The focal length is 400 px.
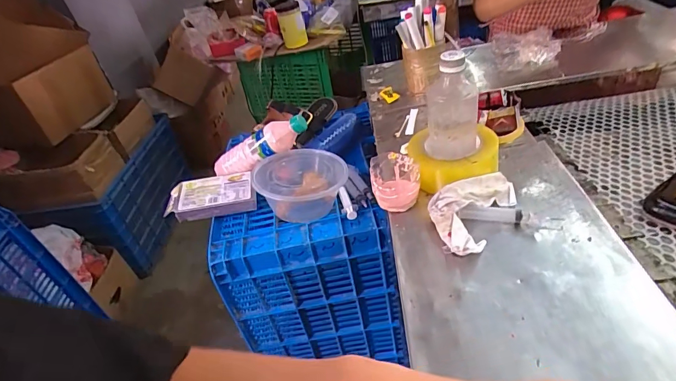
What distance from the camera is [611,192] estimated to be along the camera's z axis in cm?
54.7

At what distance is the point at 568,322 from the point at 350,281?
17.01 inches

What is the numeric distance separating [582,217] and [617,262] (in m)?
0.07

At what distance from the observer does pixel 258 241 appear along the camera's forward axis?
2.383 ft

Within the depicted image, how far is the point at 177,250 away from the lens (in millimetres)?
1709

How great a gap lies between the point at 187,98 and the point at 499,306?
8.489 ft

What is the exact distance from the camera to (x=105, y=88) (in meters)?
1.75

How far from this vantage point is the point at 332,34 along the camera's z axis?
1437 millimetres

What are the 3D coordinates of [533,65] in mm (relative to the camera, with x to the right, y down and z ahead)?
(382, -243, 792)

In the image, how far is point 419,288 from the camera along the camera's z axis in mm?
447

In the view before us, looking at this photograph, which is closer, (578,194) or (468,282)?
(468,282)

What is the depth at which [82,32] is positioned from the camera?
5.393 feet

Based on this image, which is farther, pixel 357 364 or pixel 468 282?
pixel 468 282

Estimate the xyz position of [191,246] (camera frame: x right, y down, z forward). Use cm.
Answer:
(-62.0, 23.4, 171.0)

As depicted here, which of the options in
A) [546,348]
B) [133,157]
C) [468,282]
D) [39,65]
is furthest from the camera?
[133,157]

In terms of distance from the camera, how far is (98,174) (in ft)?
4.81

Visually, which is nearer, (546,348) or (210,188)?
(546,348)

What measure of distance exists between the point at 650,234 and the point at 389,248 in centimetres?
37.3

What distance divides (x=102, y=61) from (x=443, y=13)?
214.8cm

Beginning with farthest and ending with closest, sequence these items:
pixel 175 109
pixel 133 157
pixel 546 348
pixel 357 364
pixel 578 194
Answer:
pixel 175 109
pixel 133 157
pixel 578 194
pixel 546 348
pixel 357 364

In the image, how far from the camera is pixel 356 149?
89.6 cm

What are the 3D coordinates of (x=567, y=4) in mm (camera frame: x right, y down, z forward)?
(477, -387, 842)

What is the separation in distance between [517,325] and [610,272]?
114 millimetres
